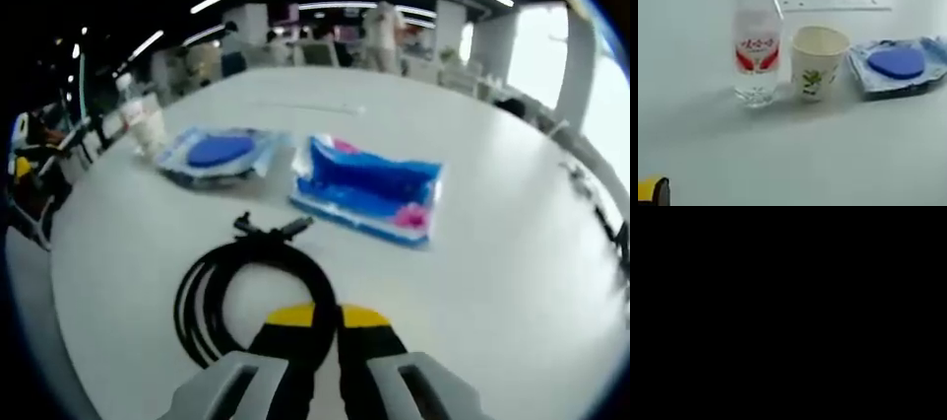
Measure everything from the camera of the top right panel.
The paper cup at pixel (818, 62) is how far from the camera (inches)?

Roughly 12.6 in

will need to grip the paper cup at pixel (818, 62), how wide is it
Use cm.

Roughly 6.1 cm

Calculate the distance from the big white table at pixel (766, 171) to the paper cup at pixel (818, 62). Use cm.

Roughly 13.8 cm

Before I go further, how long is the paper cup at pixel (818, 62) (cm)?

Roughly 9.6 cm

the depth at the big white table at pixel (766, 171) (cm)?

Roughly 26.4 cm

